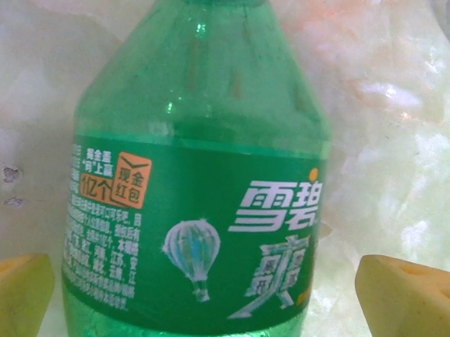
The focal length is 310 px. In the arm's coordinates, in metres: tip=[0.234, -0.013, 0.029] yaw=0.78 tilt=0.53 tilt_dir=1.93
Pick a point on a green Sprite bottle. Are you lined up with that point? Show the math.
Green Sprite bottle: pixel (200, 124)
Where the gripper would land: (203, 250)
Offset right in the picture ≈ -0.007 m
Offset up in the picture ≈ 0.037 m
Picture right, in the arm's axes = (cos(yaw), sin(yaw)) = (cos(0.78), sin(0.78)) = (0.711, 0.703)
Picture up, in the arm's axes = (-sin(yaw), cos(yaw)) = (-0.703, 0.711)
Move = offset right · picture right + offset up · picture up = -0.007 · (0.711, 0.703) + 0.037 · (-0.703, 0.711) = (-0.031, 0.021) m
New position = tip + move = (0.234, -0.013) + (-0.031, 0.021) = (0.203, 0.008) m
Length of the move = √((-0.031)² + 0.021²) = 0.037 m
Lined up (within 0.02 m)? 0.037 ≥ 0.02, so no
